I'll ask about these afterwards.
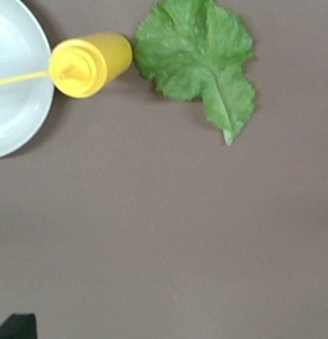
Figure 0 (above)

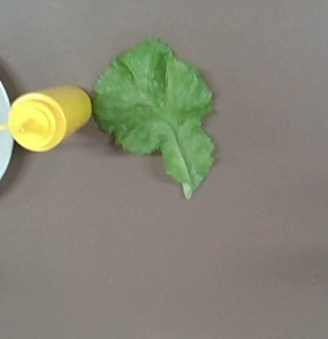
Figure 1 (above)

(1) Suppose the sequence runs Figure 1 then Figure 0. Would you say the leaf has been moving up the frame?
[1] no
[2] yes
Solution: [2] yes
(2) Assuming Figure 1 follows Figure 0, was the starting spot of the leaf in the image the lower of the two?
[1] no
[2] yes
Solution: [1] no
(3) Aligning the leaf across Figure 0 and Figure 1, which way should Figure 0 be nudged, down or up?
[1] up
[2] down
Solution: [2] down
